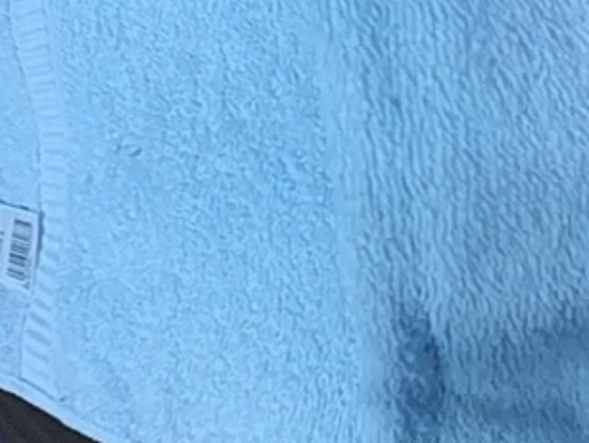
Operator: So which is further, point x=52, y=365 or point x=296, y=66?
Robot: point x=52, y=365
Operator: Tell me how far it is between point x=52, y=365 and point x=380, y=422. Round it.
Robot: ~0.14 m
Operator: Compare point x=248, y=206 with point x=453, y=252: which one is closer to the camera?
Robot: point x=453, y=252
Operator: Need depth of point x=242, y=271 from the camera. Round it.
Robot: ~0.16 m
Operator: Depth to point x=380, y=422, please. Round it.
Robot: ~0.12 m
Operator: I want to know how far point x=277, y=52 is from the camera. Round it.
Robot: ~0.16 m
